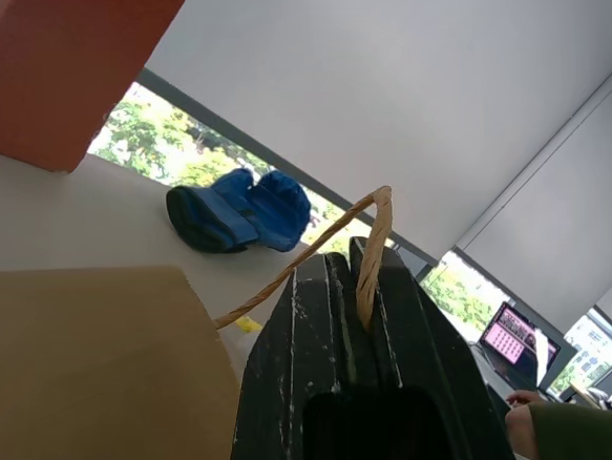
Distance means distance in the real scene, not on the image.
- straight-line distance the spot at [256, 151] to the spot at [275, 322]: 899 mm
- range to the spot at [21, 53]: 386 mm
- farther-by the spot at [279, 137] vs the spot at [70, 184]: 510 mm
